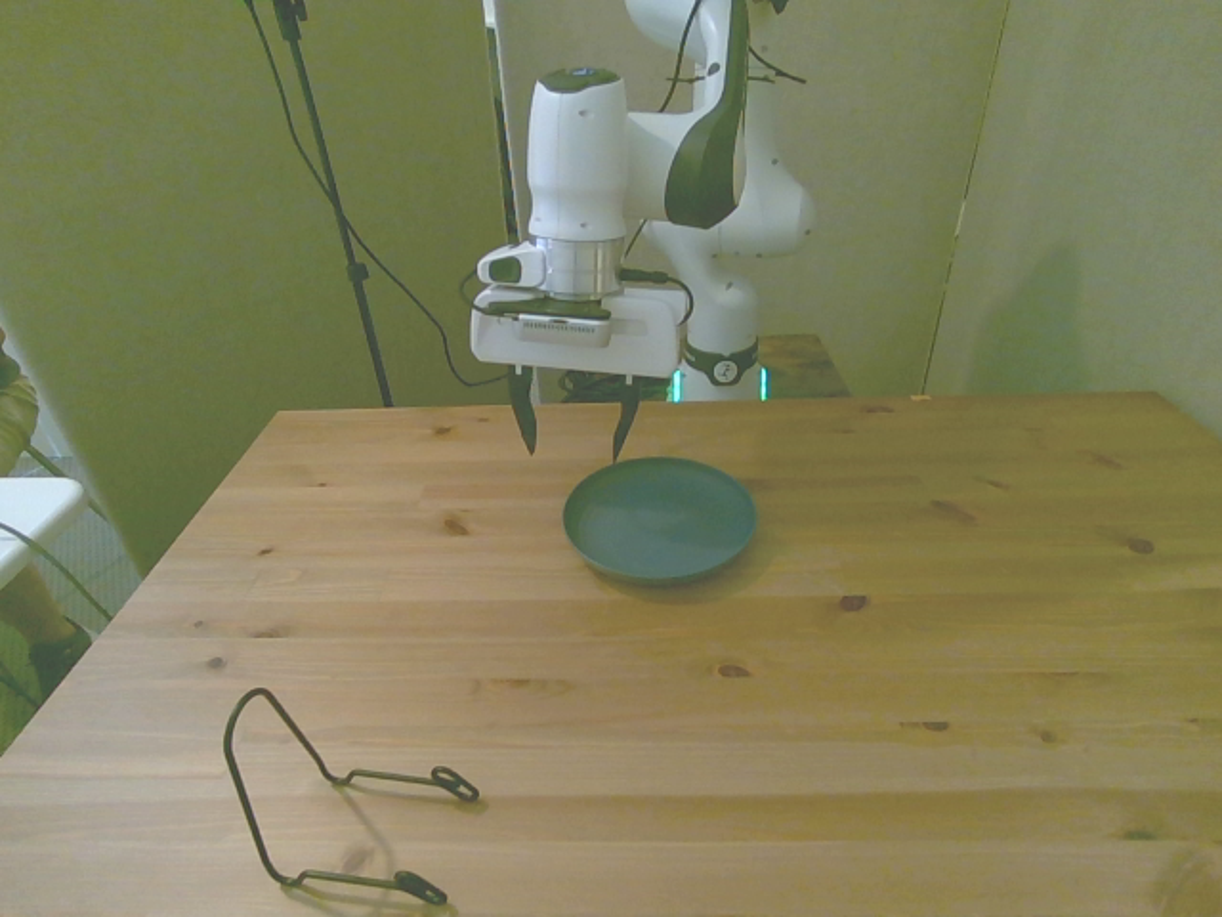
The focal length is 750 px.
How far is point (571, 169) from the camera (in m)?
0.605
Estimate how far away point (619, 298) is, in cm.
67.4
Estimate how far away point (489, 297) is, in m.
0.686
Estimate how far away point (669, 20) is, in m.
0.745
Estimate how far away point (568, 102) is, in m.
0.588
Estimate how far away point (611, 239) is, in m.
0.655
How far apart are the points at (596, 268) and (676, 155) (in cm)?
12.2
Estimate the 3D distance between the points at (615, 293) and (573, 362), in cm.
7.8
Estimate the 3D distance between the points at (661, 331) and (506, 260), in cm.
15.1
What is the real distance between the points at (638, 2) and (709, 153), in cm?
23.4
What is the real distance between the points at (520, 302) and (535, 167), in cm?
12.2
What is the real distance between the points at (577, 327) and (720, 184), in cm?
17.9
